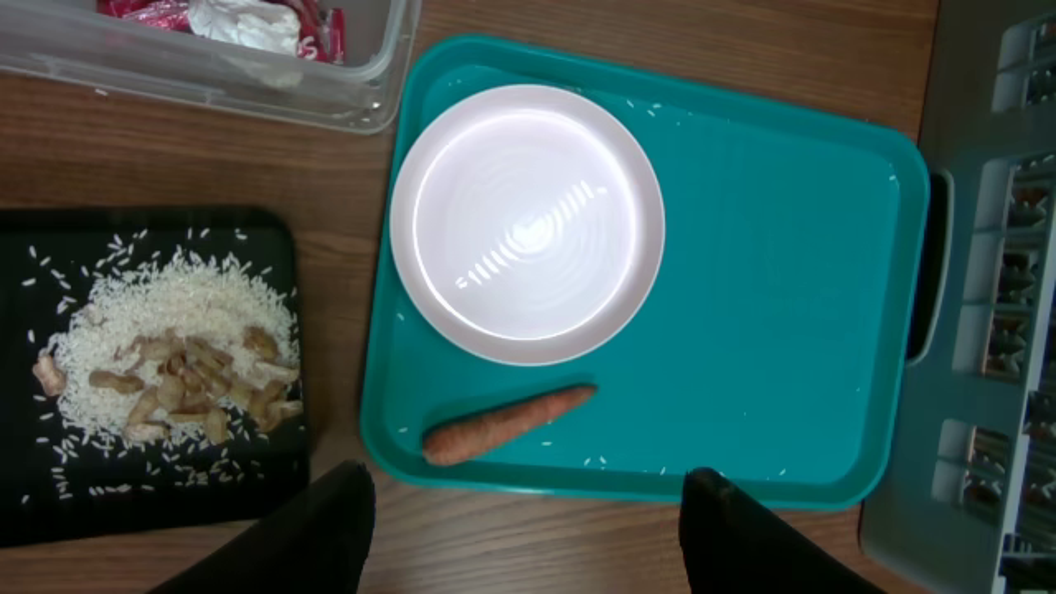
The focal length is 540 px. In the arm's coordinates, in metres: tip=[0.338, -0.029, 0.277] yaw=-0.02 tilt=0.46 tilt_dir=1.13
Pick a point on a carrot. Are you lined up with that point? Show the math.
Carrot: at (467, 438)
Going straight down, the gripper lands at: (447, 333)
Offset right in the image ~ 0.013 m
Offset up in the image ~ -0.070 m
Image right, in the arm's axes = (cos(yaw), sin(yaw)) = (cos(-0.02), sin(-0.02)) = (1.000, -0.020)
Image up, in the arm's axes = (-sin(yaw), cos(yaw)) = (0.020, 1.000)
Move = offset right * image right + offset up * image up = 0.013 * (1.000, -0.020) + (-0.070) * (0.020, 1.000) = (0.012, -0.070) m
Goal = tip + move = (0.338, -0.029) + (0.012, -0.070) = (0.350, -0.099) m
Length of the move = sqrt(0.012**2 + (-0.070)**2) = 0.071 m
Lined up (within 0.02 m)? 0.071 >= 0.02, so no
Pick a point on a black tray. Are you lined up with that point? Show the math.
Black tray: at (68, 233)
Going straight down, the gripper lands at: (447, 333)
Offset right in the image ~ -0.227 m
Offset up in the image ~ 0.061 m
Image right, in the arm's axes = (cos(yaw), sin(yaw)) = (cos(-0.02), sin(-0.02)) = (1.000, -0.020)
Image up, in the arm's axes = (-sin(yaw), cos(yaw)) = (0.020, 1.000)
Move = offset right * image right + offset up * image up = -0.227 * (1.000, -0.020) + 0.061 * (0.020, 1.000) = (-0.226, 0.066) m
Goal = tip + move = (0.338, -0.029) + (-0.226, 0.066) = (0.112, 0.037) m
Length of the move = sqrt((-0.226)**2 + 0.066**2) = 0.235 m
Lined up (within 0.02 m)? 0.235 >= 0.02, so no
